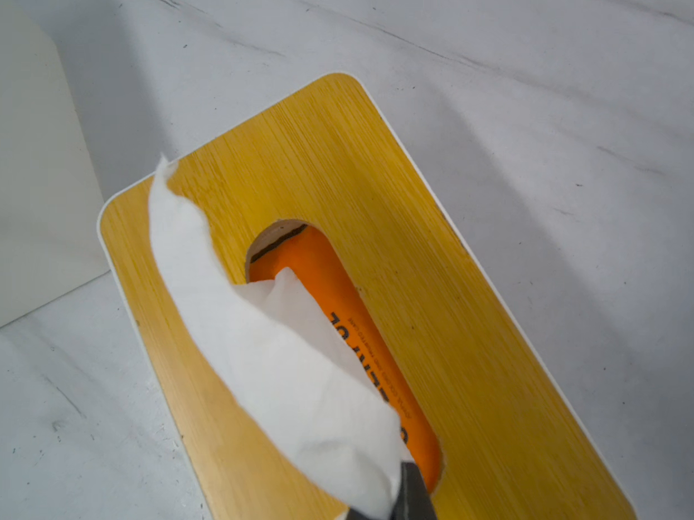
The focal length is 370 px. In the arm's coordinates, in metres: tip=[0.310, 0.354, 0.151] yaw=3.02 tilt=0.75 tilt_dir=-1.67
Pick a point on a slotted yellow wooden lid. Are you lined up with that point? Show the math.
Slotted yellow wooden lid: at (477, 341)
Spot straight below the gripper: (396, 430)
Error right in the image ≈ 0.030 m
Error up in the image ≈ 0.039 m
Image right, in the arm's axes = (cos(yaw), sin(yaw)) = (cos(3.02), sin(3.02)) = (-0.993, 0.121)
Image up, in the arm's axes = (-sin(yaw), cos(yaw)) = (-0.121, -0.993)
Move = error right × image right + error up × image up = 0.030 × (-0.993, 0.121) + 0.039 × (-0.121, -0.993) = (-0.035, -0.035) m
Target = tip + move = (0.310, 0.354) + (-0.035, -0.035) = (0.275, 0.319) m
Length of the move = √((-0.035)² + (-0.035)²) = 0.049 m
Lined up (within 0.02 m)? 0.049 ≥ 0.02, so no
